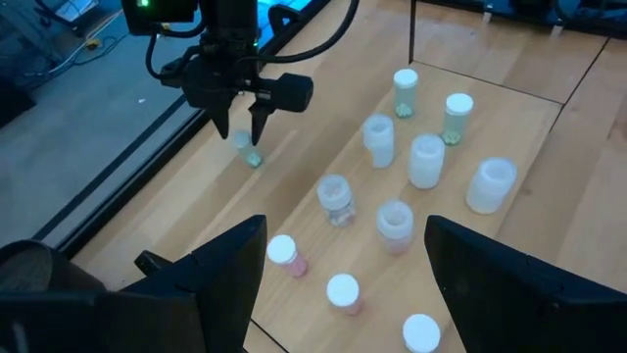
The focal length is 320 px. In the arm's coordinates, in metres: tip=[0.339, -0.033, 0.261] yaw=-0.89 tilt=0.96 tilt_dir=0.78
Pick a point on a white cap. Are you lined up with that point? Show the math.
White cap: pixel (421, 329)
Where the gripper would land if lowered straight down: (361, 337)
Gap right in the image ~ 0.046 m
Gap up in the image ~ -0.005 m, after correcting for the viewing angle (in raw pixels, the point is above the landing spot)
Image right, in the arm's axes = (cos(yaw), sin(yaw)) = (cos(-0.89), sin(-0.89)) = (0.629, -0.777)
Image up, in the arm's axes = (-sin(yaw), cos(yaw)) = (0.777, 0.629)
Move = gap right * image right + gap up * image up = 0.046 * (0.629, -0.777) + (-0.005) * (0.777, 0.629) = (0.025, -0.039) m
New position = tip + move = (0.339, -0.033) + (0.025, -0.039) = (0.364, -0.072) m
Length of the move = sqrt(0.025**2 + (-0.039)**2) = 0.046 m
Lined up (within 0.02 m)? 0.046 >= 0.02, so no
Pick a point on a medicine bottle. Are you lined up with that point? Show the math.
Medicine bottle: pixel (406, 76)
Where the gripper would land if lowered straight down: (361, 337)
Gap right in the image ~ 0.074 m
Gap up in the image ~ 0.262 m
Image right, in the arm's axes = (cos(yaw), sin(yaw)) = (cos(-0.89), sin(-0.89)) = (0.629, -0.777)
Image up, in the arm's axes = (-sin(yaw), cos(yaw)) = (0.777, 0.629)
Move = gap right * image right + gap up * image up = 0.074 * (0.629, -0.777) + 0.262 * (0.777, 0.629) = (0.250, 0.107) m
New position = tip + move = (0.339, -0.033) + (0.250, 0.107) = (0.589, 0.074) m
Length of the move = sqrt(0.250**2 + 0.107**2) = 0.272 m
Lined up (within 0.02 m)? 0.272 >= 0.02, so no
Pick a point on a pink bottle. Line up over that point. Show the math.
Pink bottle: pixel (284, 255)
Where the gripper would land if lowered straight down: (361, 337)
Gap right in the image ~ -0.062 m
Gap up in the image ~ 0.060 m
Image right, in the arm's axes = (cos(yaw), sin(yaw)) = (cos(-0.89), sin(-0.89)) = (0.629, -0.777)
Image up, in the arm's axes = (-sin(yaw), cos(yaw)) = (0.777, 0.629)
Move = gap right * image right + gap up * image up = -0.062 * (0.629, -0.777) + 0.060 * (0.777, 0.629) = (0.008, 0.086) m
New position = tip + move = (0.339, -0.033) + (0.008, 0.086) = (0.347, 0.053) m
Length of the move = sqrt(0.008**2 + 0.086**2) = 0.086 m
Lined up before the move (within 0.02 m)? 0.086 >= 0.02, so no
